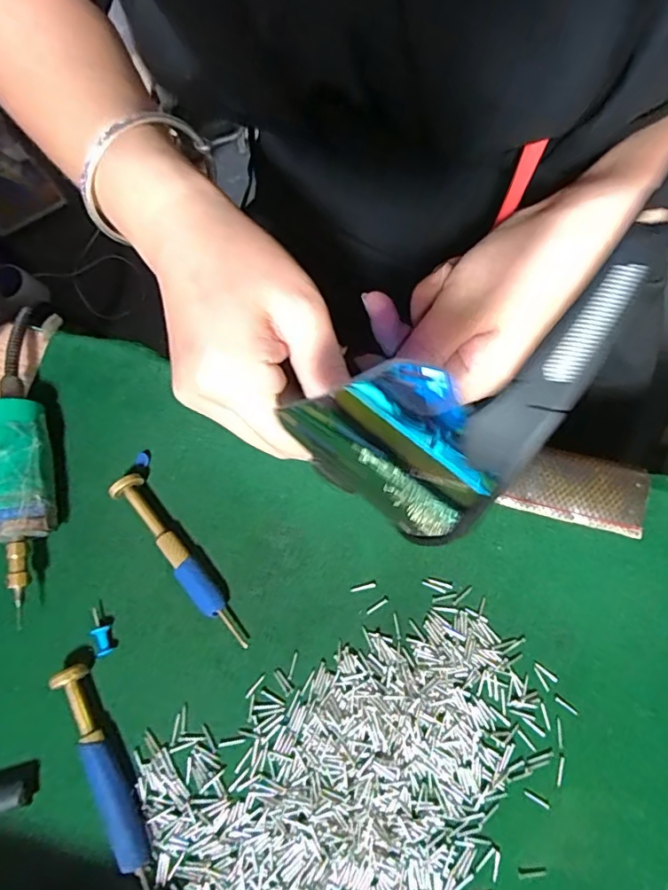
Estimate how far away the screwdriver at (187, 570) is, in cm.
24.1
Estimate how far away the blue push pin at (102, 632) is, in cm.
23.8
